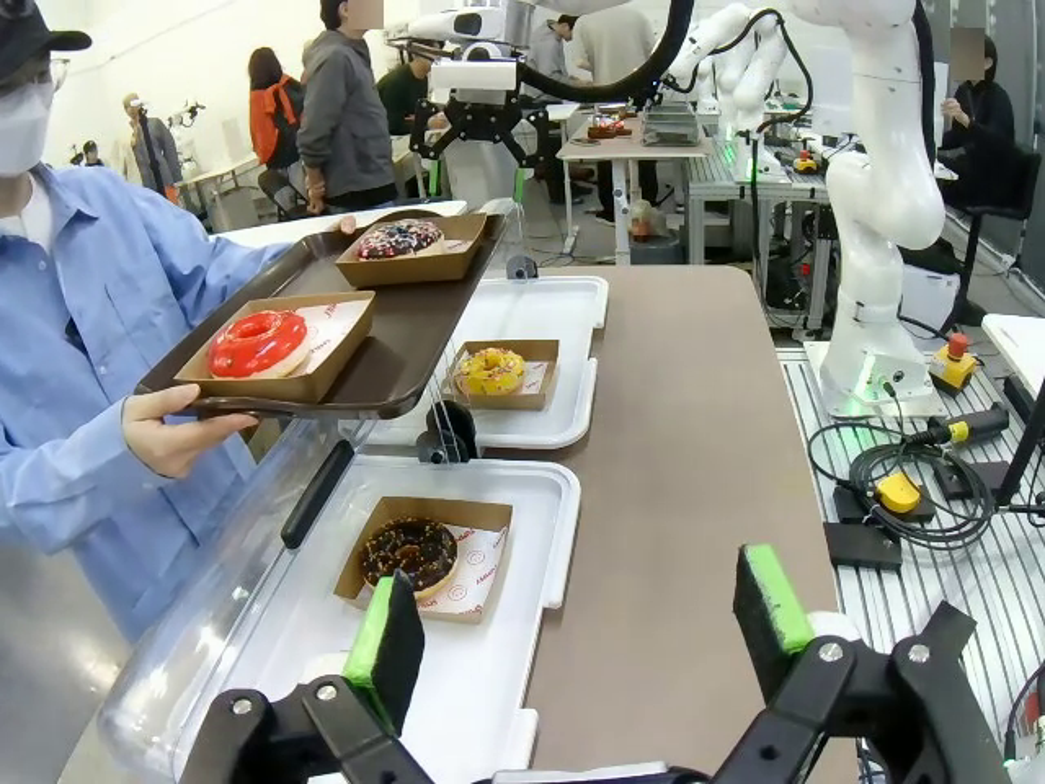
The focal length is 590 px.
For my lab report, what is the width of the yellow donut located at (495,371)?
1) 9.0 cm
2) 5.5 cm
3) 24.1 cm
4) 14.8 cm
1

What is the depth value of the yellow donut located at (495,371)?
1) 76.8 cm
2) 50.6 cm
1

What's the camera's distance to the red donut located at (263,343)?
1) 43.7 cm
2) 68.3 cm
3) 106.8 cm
1

